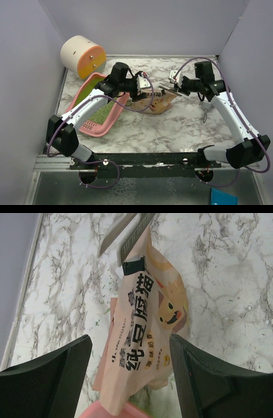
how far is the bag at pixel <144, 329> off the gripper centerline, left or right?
1.6 centimeters right

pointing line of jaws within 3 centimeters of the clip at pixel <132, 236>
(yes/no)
no

